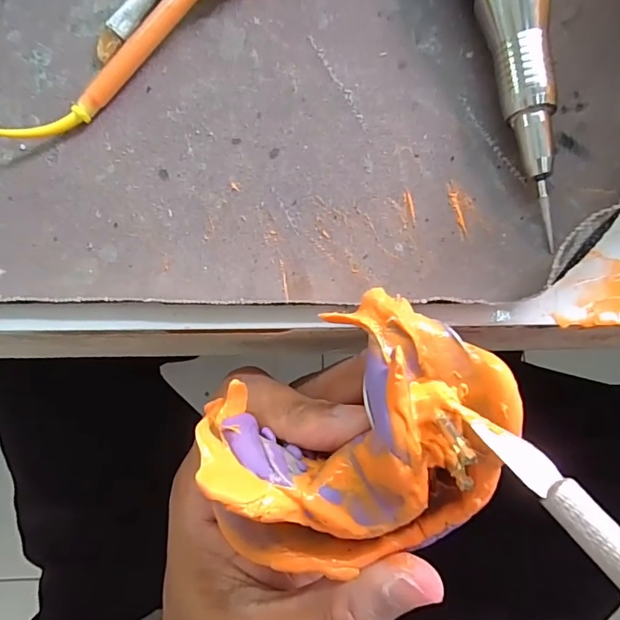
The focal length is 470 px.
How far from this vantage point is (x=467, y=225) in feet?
0.423

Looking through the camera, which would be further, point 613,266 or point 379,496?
point 613,266

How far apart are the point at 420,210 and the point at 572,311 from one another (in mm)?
51

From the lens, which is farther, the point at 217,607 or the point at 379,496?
the point at 217,607

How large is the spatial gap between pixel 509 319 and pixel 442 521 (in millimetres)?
58

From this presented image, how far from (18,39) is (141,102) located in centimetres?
3.9

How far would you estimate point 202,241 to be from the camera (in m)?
0.124

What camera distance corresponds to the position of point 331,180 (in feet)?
0.422

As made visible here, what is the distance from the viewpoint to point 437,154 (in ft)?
0.434

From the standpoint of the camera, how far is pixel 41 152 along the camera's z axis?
4.95 inches

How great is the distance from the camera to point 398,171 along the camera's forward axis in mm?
130

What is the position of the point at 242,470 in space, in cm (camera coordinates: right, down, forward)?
(-1.6, 3.8, 11.0)

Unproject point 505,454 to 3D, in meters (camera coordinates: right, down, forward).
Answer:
(0.042, 0.031, 0.100)

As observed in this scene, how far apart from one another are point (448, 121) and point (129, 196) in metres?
0.092

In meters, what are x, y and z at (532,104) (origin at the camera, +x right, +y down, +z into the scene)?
(0.058, -0.054, 0.123)

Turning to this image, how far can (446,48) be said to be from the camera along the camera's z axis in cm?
13.8

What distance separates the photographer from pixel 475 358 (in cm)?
10.7

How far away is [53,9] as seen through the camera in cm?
13.3

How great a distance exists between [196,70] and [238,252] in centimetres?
5.5
